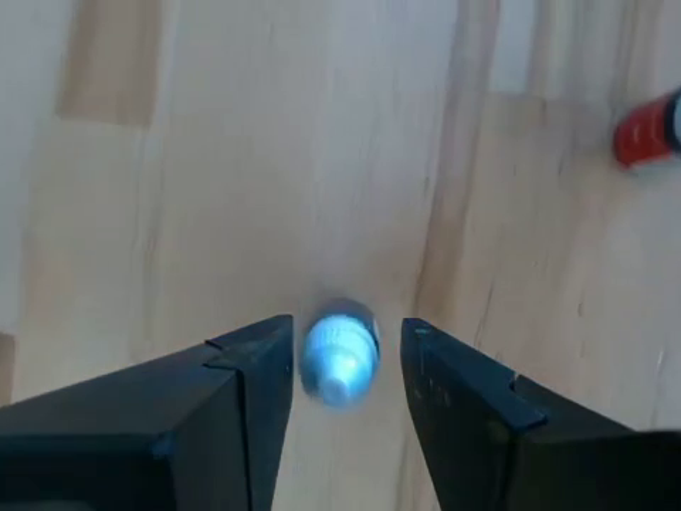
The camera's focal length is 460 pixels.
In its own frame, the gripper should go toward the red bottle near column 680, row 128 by 65 mm right and 48 mm up.
